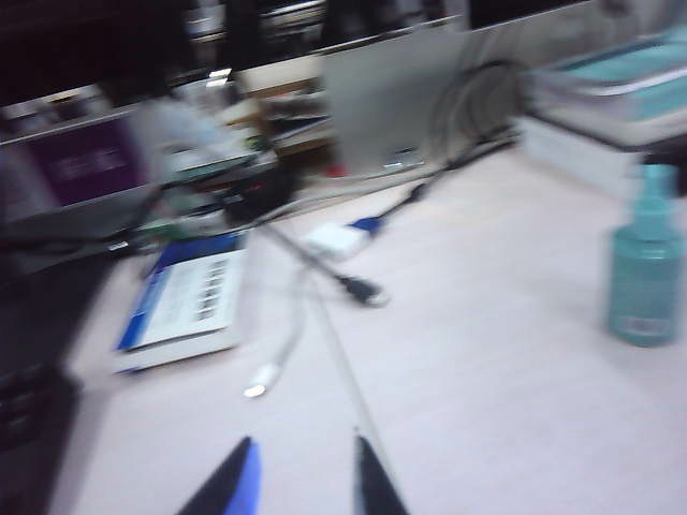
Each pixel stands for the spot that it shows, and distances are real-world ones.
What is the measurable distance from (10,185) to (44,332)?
7.39 inches

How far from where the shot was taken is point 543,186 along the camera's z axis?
1.772 ft

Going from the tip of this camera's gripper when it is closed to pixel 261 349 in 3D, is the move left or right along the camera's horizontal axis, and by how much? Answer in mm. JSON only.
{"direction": "left", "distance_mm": 65}

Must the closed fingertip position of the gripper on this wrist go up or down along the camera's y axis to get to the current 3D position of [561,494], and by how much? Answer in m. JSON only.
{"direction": "down", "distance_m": 0.082}

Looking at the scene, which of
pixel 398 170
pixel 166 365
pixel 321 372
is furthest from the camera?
pixel 398 170

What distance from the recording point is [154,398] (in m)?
0.372

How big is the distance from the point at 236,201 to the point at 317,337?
0.897ft

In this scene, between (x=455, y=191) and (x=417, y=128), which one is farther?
(x=417, y=128)

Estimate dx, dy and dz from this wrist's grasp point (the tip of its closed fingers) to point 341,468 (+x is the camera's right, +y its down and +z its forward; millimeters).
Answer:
(3, 86, 193)

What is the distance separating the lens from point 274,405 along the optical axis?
34.2cm

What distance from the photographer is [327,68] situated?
0.591 meters

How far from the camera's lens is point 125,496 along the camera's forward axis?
30.2 cm

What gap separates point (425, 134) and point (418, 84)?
0.068m

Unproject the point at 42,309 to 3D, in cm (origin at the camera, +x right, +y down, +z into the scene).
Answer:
(-32.1, 5.2, 50.6)

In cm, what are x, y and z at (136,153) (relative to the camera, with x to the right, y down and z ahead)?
(-25.0, -12.2, 56.8)

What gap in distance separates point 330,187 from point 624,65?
0.364 m

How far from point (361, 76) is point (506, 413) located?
0.450 m

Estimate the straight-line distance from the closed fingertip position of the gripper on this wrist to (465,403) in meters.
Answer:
0.236

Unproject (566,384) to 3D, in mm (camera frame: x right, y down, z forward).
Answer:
(134, 79, 308)

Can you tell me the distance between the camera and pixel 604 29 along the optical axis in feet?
2.043

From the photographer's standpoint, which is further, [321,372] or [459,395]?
[321,372]

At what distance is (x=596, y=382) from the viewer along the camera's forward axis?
0.304 metres

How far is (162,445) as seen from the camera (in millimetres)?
331

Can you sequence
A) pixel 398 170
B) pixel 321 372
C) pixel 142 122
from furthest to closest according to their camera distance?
pixel 398 170, pixel 142 122, pixel 321 372

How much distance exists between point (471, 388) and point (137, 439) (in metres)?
0.231

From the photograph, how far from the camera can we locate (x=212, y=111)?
730mm

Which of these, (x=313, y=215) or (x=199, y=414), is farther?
(x=313, y=215)
